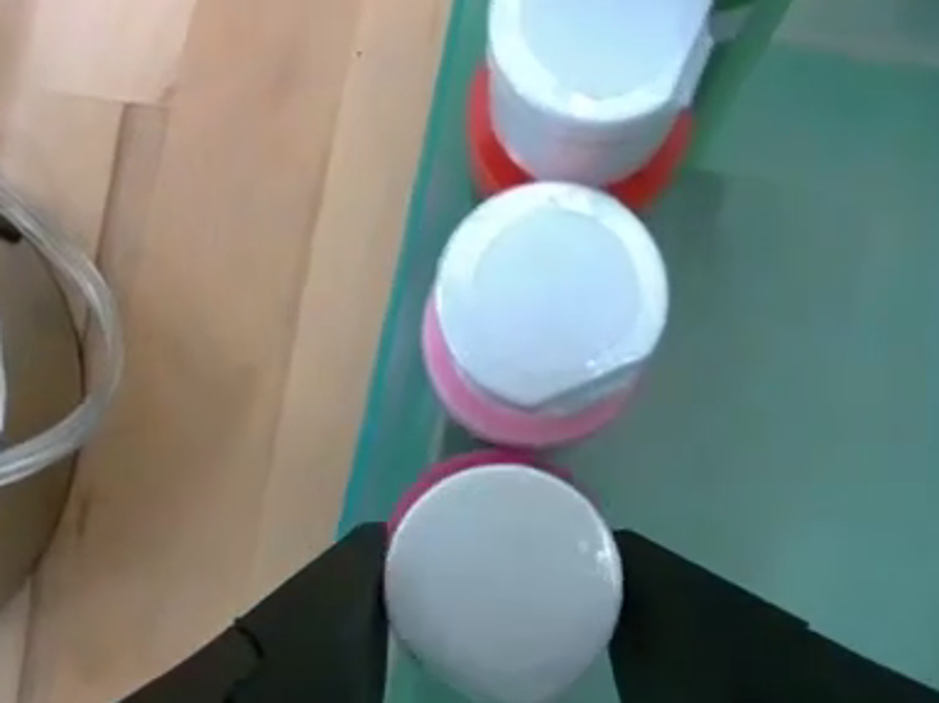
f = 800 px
In the camera's picture, would you move the gripper up or down to point at the pink bottle seen at (545, 304)?
up
Determine whether the white cap or the red bottle seen at (596, 72) is closer to the gripper's fingertip.
the white cap
